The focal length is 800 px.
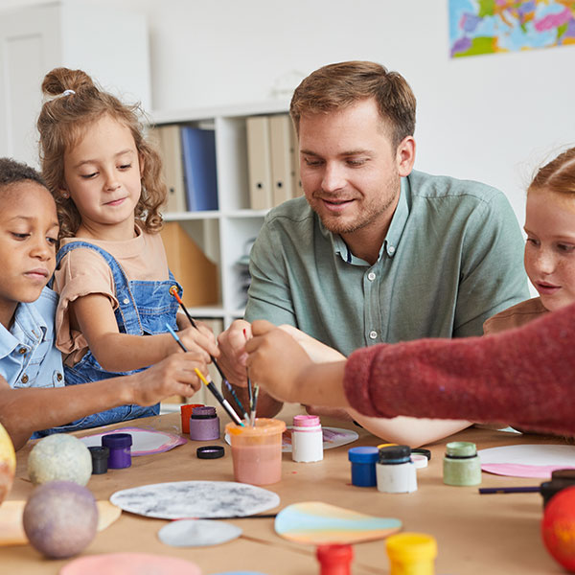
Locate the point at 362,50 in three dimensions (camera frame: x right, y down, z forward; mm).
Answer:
(309, -974, 3289)

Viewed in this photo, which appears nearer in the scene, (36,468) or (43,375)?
(36,468)

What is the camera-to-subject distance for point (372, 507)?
1.00 meters

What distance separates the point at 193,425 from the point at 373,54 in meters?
2.25

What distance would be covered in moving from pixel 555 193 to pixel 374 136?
521 millimetres

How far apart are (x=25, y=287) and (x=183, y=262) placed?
185cm

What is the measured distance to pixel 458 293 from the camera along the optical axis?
1.78m

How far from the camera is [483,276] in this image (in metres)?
1.74

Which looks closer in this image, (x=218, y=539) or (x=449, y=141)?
(x=218, y=539)

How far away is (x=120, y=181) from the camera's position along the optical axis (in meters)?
1.82

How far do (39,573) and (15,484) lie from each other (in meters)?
0.35

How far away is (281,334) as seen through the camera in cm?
110

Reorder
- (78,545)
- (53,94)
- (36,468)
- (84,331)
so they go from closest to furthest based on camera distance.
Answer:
(78,545) → (36,468) → (84,331) → (53,94)

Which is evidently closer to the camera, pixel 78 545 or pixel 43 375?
pixel 78 545

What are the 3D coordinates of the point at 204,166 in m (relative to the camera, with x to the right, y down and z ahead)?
(-0.35, -0.51, 3.35)

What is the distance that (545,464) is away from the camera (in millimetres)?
1161

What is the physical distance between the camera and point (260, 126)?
10.3 feet

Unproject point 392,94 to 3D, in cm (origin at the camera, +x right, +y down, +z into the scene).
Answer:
(25, -46, 189)

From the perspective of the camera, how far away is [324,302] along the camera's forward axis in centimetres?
187

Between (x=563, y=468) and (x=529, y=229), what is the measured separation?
18.8 inches

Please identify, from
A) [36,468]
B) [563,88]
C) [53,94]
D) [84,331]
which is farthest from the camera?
[563,88]

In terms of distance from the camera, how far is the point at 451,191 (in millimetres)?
1846

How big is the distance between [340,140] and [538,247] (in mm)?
533
